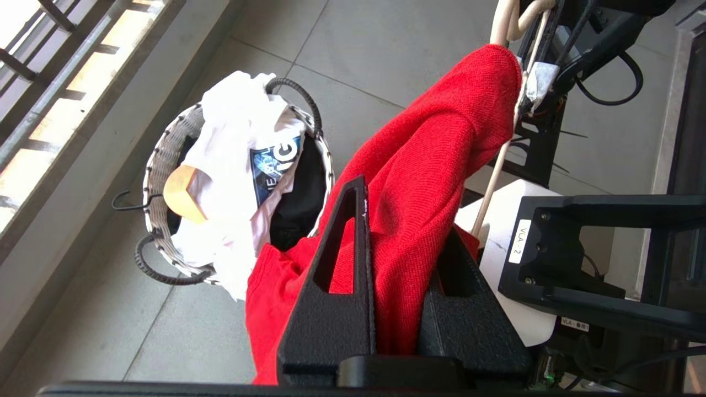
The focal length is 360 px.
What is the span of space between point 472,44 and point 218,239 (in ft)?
3.49

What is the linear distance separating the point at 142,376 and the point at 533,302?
3.193 ft

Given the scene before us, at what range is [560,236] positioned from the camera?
32.0 centimetres

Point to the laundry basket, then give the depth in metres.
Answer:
(160, 165), 0.718 metres

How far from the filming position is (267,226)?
0.70 meters

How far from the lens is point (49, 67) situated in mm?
746

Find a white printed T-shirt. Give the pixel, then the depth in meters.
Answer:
(231, 154), 0.714 meters

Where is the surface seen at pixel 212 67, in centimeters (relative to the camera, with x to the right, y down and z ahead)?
(-44.6, -43.0, 113.9)

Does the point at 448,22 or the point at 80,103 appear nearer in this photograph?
the point at 80,103

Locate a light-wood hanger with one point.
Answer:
[185, 193]

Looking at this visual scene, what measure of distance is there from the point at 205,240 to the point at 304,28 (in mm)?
838

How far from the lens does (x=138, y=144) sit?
3.266 feet

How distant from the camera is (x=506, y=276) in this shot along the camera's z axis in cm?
32.2

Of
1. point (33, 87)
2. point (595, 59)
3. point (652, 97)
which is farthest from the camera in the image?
point (652, 97)

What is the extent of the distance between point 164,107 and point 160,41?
199mm

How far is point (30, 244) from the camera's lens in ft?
2.57

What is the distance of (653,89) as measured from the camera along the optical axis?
1.23 m

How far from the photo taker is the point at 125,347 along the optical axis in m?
0.93

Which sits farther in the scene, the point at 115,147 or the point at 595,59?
the point at 115,147

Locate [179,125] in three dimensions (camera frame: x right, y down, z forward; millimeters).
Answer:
(-354, -157, 731)
